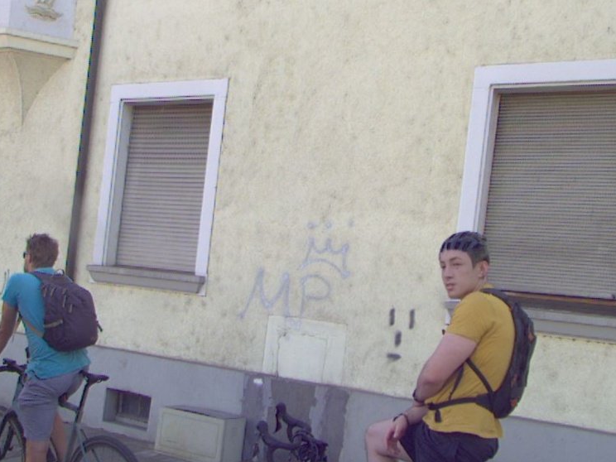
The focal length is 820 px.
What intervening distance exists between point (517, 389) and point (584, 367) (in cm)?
316

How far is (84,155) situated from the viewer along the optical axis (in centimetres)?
889

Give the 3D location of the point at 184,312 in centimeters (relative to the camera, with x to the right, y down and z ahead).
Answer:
(-125, 79, 814)

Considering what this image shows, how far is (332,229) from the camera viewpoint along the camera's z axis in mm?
7545

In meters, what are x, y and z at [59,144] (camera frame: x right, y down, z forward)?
(-2.84, -0.95, 9.28)

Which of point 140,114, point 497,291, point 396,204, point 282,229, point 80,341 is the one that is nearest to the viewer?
point 497,291

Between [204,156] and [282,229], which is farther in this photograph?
[204,156]

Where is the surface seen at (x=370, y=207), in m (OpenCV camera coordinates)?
(0.54, -0.19, 7.36)

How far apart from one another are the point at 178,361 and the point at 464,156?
11.0 ft

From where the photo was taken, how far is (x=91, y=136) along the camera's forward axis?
29.6ft

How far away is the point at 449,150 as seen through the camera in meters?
7.10

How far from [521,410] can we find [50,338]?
284cm

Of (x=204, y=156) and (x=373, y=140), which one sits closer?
(x=373, y=140)

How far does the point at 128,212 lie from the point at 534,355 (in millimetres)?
6114

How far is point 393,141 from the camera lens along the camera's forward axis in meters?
7.37

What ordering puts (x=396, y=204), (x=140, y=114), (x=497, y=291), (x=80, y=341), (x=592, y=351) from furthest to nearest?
(x=140, y=114) > (x=396, y=204) > (x=592, y=351) > (x=80, y=341) > (x=497, y=291)

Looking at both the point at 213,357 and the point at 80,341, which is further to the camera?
the point at 213,357

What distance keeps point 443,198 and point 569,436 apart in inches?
84.0

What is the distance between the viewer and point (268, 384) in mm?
7547

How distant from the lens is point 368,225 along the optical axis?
7.36 metres

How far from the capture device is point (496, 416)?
3495mm

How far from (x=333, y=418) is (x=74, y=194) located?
3.94 meters

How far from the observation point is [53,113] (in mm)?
9381
